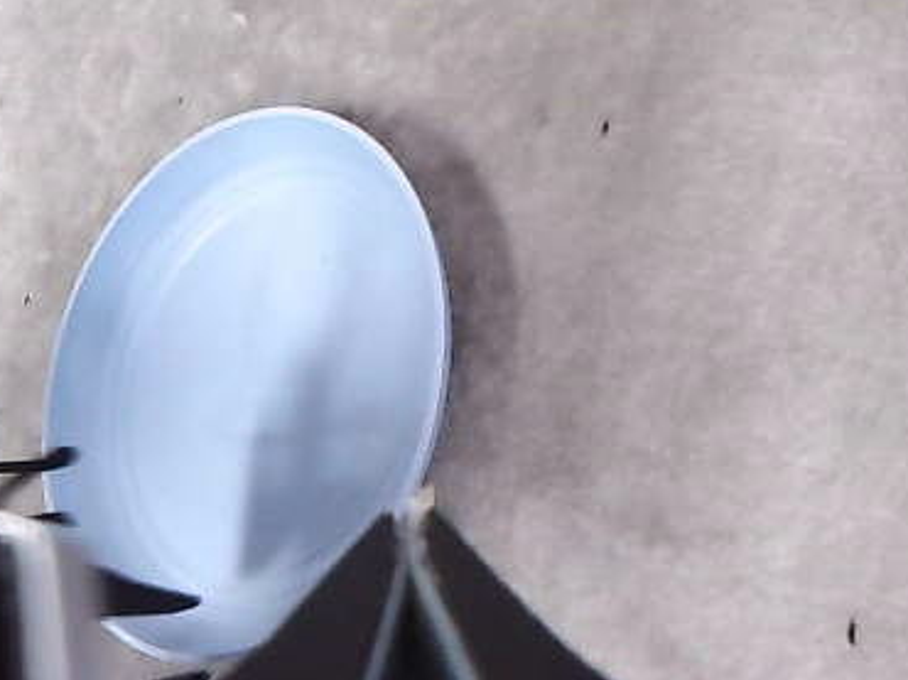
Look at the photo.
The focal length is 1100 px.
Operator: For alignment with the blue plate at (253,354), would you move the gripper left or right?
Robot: Confirmed: left.
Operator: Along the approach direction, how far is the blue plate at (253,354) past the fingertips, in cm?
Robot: About 27.9 cm.
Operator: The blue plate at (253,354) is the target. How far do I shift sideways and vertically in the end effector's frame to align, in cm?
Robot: It's 6.1 cm to the left and 9.3 cm down.
